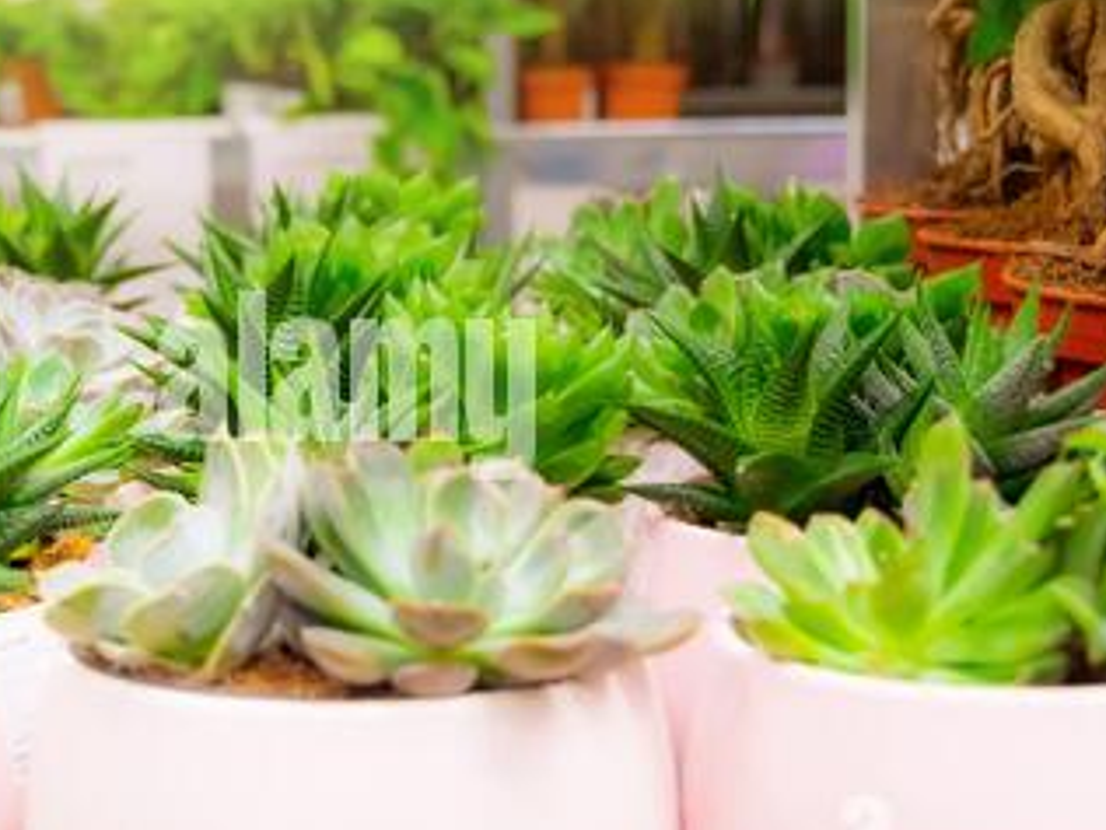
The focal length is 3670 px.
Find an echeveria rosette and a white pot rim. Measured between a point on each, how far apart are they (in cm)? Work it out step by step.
Echeveria rosette: pixel (460, 579), depth ≈ 82.4 cm
White pot rim: pixel (330, 709), depth ≈ 82.1 cm
Gap across the image ≈ 4.1 cm
Depth gap = 82.4 - 82.1 = 0.3 cm
Total distance = √(gap across the image² + depth gap²) = √(4.1² + 0.3²) = 4.1 cm
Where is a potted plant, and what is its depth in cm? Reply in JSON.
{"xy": [341, 698], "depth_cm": 83.3}
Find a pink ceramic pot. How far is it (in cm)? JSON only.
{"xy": [348, 800], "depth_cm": 82.0}
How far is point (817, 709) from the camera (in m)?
0.84
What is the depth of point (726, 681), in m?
0.87
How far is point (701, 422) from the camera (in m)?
0.98
